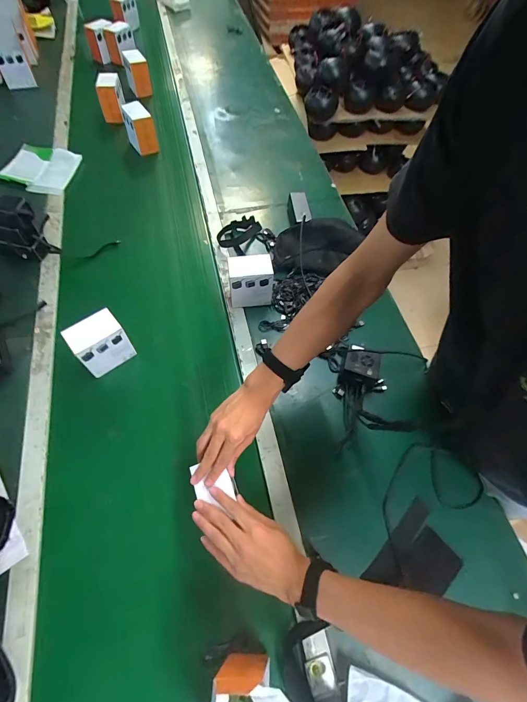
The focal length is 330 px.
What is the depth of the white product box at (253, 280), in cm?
79.5
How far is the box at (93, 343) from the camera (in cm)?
69.7
